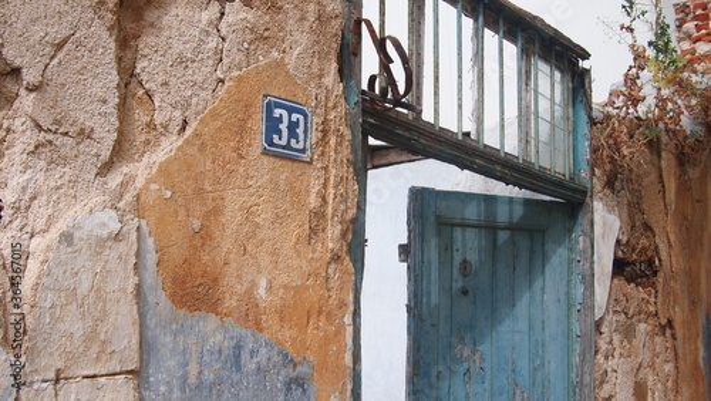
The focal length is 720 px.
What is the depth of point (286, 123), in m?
1.89
